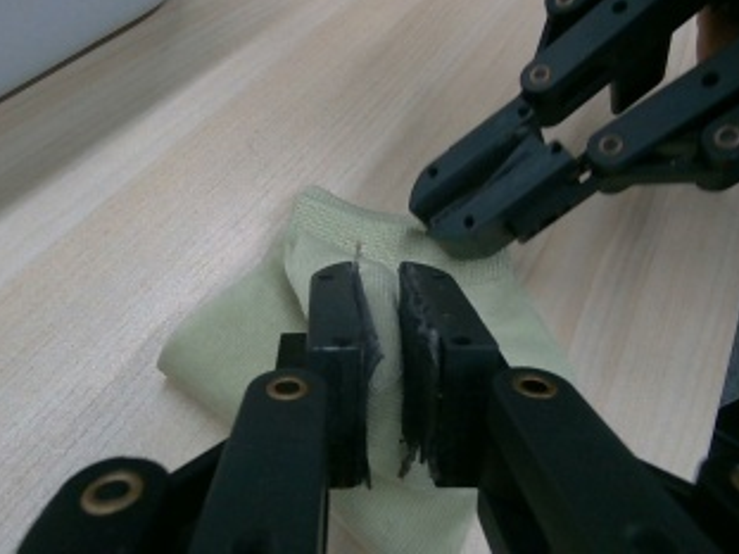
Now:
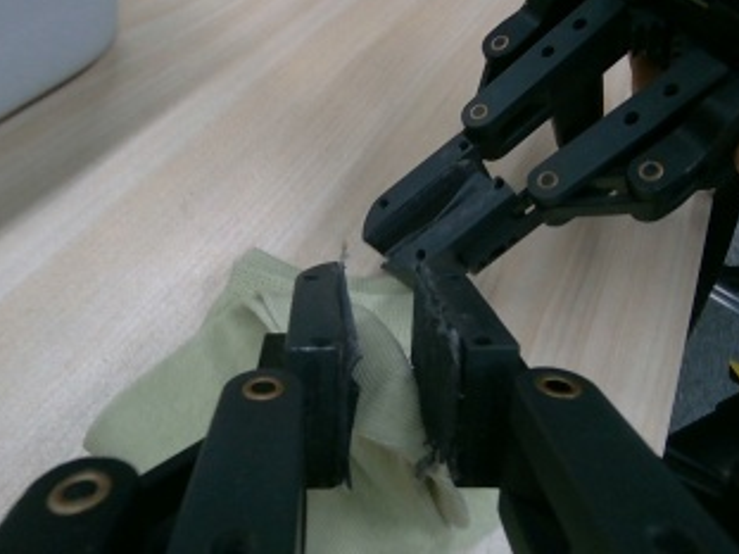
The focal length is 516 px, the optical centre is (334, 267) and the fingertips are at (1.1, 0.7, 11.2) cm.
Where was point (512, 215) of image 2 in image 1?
[567, 182]
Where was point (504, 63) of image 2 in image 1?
[569, 20]
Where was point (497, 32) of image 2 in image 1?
out of view
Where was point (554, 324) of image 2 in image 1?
[602, 295]
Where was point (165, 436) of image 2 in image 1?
[233, 355]
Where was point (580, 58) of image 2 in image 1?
[654, 14]
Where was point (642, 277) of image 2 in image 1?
[693, 255]
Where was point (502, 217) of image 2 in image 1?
[557, 184]
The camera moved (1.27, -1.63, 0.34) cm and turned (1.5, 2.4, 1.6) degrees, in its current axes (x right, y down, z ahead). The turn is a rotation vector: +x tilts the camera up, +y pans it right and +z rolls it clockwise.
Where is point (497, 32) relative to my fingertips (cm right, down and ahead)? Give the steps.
Same point in image 1: out of view, so can't triangulate
Depth ≈ 14.2 cm
Right of the camera = (x − centre x) × depth / focal length = (497 − 334) × 14.2 / 516 = 4.5 cm
Down from the camera = (y − centre y) × depth / focal length = (32 − 267) × 14.2 / 516 = -6.5 cm
Offset = (right, down, depth) − fingertips = (4.5, -6.5, 14.2) − (1.1, 0.7, 11.2) = (3.4, -7.2, 3.0) cm
If I closed now, would that point be between the fingertips? no
